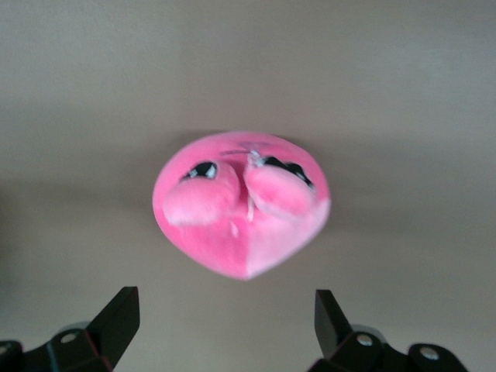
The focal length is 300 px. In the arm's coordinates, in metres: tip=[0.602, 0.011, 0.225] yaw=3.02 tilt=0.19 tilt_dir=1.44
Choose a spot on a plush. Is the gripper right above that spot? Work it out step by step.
Plush: at (257, 217)
Going straight down, the gripper lands at: (235, 226)
Error right in the picture ~ 0.018 m
Error up in the picture ~ 0.009 m
Picture right, in the arm's axes = (cos(yaw), sin(yaw)) = (cos(3.02), sin(3.02)) = (-0.993, 0.121)
Picture up, in the arm's axes = (-sin(yaw), cos(yaw)) = (-0.121, -0.993)
Move = error right * picture right + error up * picture up = 0.018 * (-0.993, 0.121) + 0.009 * (-0.121, -0.993) = (-0.019, -0.007) m
Target = tip + move = (0.602, 0.011) + (-0.019, -0.007) = (0.583, 0.004) m
Length of the move = sqrt((-0.019)**2 + (-0.007)**2) = 0.02025 m
Lined up (within 0.02 m)? 0.02025 >= 0.02, so no
